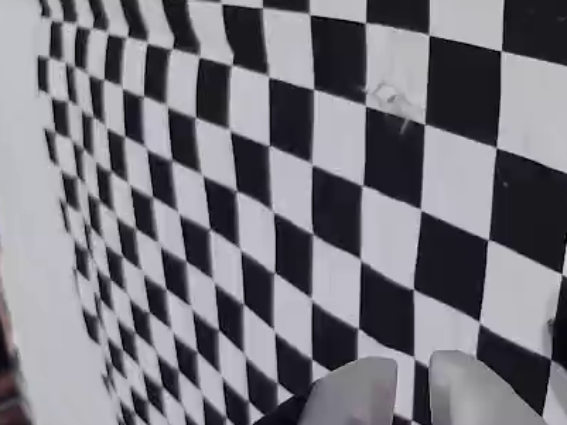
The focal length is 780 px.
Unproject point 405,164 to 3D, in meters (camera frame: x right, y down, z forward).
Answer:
(0.027, -0.011, 0.174)

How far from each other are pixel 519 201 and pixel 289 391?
122 mm

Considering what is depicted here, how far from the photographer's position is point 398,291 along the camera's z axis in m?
0.186

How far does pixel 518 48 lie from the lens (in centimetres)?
13.9

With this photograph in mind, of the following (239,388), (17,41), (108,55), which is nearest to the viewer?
(239,388)

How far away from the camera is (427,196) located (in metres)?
0.170

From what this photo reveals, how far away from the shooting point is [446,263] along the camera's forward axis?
170mm

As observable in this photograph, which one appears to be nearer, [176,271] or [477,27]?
[477,27]

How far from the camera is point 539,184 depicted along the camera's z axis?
0.143m

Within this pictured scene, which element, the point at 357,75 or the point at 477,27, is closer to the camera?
the point at 477,27

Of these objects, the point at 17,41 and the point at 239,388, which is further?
the point at 17,41

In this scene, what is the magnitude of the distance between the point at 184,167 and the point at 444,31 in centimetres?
13.4

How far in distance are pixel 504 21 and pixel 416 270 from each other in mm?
65

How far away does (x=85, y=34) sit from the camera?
328mm

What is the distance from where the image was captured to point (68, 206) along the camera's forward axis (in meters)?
0.407

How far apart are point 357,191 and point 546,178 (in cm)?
5.9

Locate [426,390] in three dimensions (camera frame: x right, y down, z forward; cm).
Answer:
(3.5, 4.4, 18.6)

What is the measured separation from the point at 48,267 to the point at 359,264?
33.1 cm

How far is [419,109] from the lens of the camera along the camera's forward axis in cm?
16.6

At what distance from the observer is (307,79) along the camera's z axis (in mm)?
197

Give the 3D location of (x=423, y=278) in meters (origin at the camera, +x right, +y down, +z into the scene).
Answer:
(0.032, 0.015, 0.178)

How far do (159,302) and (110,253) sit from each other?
0.158ft

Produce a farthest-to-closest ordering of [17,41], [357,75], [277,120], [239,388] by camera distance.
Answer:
[17,41] → [239,388] → [277,120] → [357,75]
